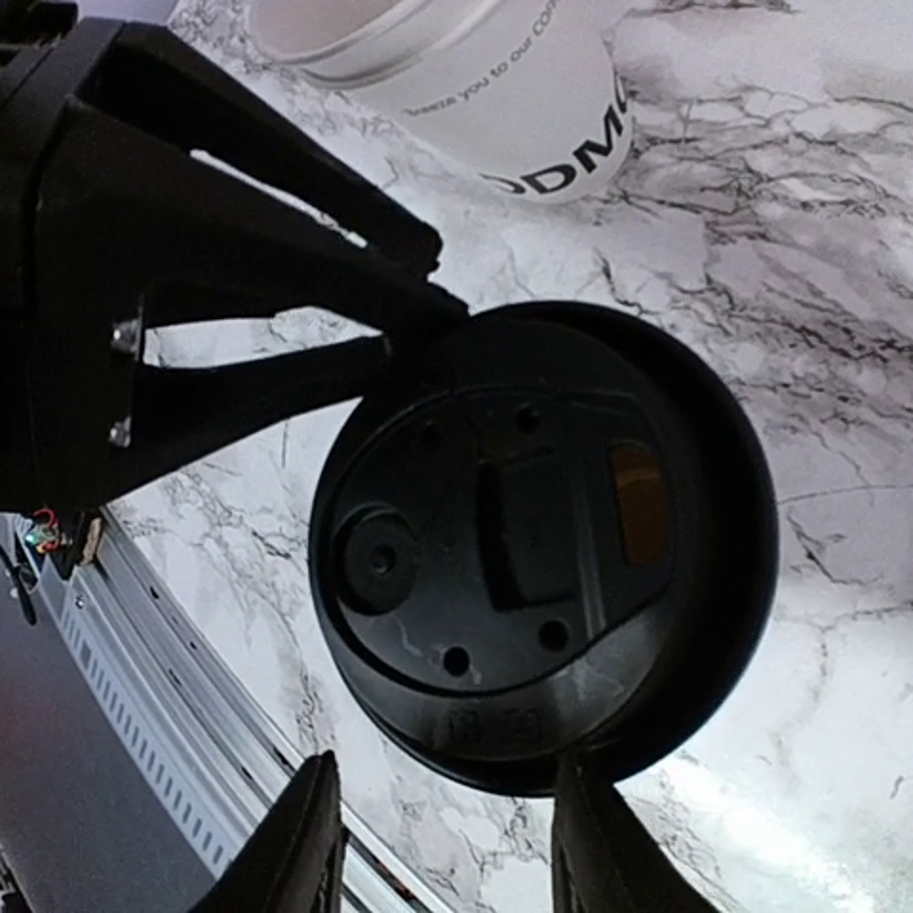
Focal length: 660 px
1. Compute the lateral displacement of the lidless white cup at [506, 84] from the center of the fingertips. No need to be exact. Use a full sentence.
To line the gripper up with the lidless white cup at [506, 84], it needs to move 2 cm to the right.
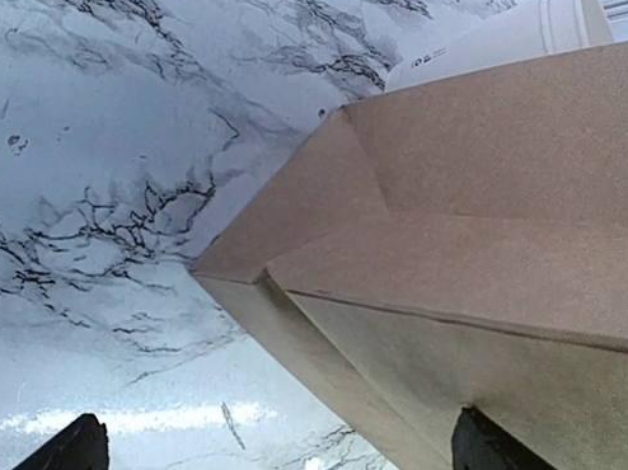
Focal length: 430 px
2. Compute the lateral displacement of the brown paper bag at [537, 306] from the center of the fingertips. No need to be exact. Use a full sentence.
To line the gripper up with the brown paper bag at [537, 306], it needs to move 5 cm to the right.
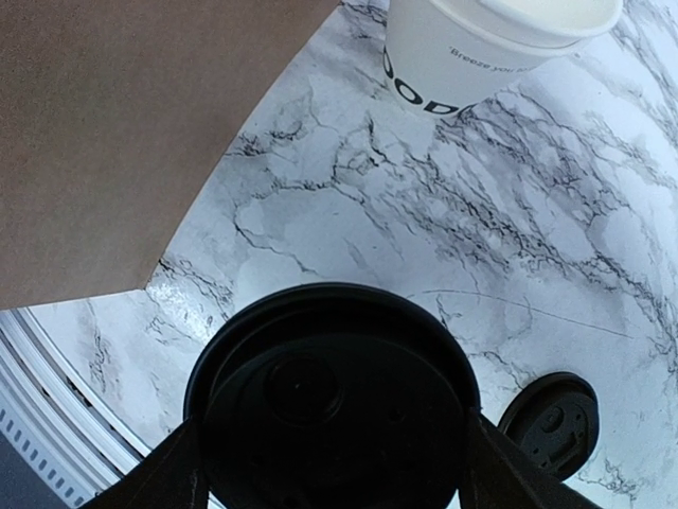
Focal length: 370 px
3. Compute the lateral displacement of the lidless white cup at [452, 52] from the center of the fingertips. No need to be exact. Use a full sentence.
To line the gripper up with the lidless white cup at [452, 52], it needs to move 5 cm to the right.
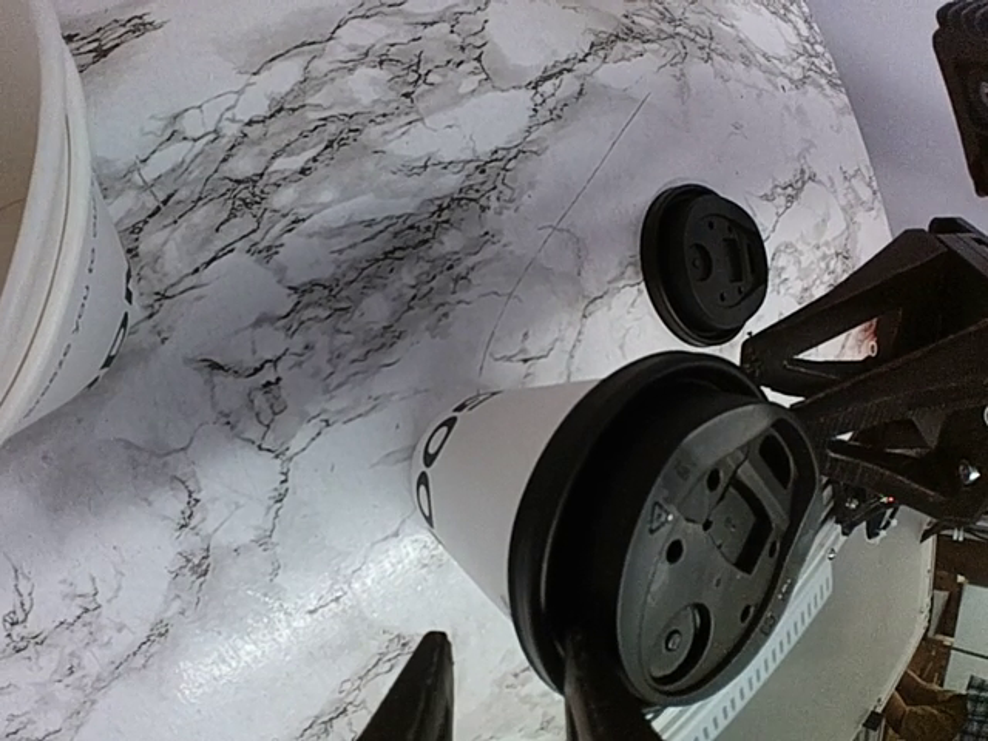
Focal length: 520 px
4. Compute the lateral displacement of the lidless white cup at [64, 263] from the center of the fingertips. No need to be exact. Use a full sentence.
To line the gripper up with the lidless white cup at [64, 263], it needs to move 6 cm to the left.
